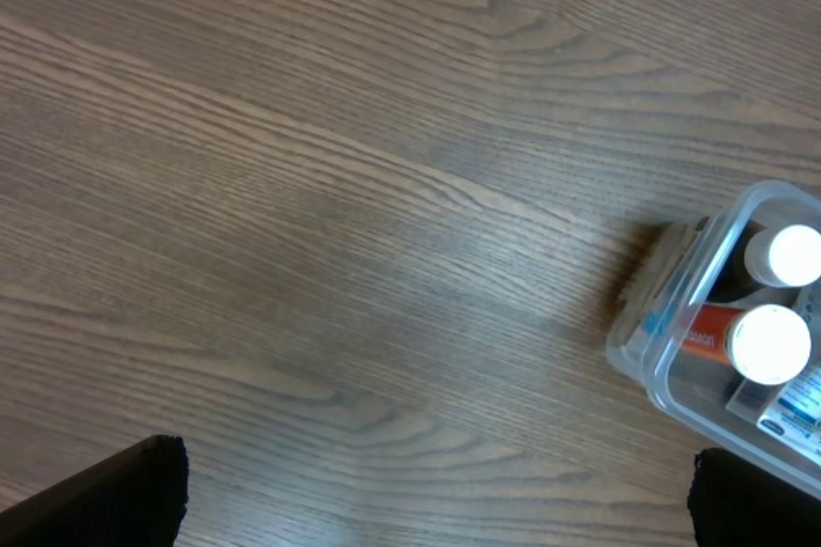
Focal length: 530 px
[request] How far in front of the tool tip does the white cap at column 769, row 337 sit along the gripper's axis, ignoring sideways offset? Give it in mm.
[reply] 119 mm
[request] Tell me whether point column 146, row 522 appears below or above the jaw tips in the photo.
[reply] below
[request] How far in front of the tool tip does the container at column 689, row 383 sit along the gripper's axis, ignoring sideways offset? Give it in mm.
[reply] 227 mm
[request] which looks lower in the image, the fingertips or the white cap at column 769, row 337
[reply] the fingertips
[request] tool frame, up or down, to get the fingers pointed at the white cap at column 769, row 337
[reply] down
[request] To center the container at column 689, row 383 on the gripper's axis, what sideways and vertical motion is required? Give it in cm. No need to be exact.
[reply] right 18 cm, down 15 cm
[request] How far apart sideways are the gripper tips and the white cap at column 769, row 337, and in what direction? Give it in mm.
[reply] right 141 mm
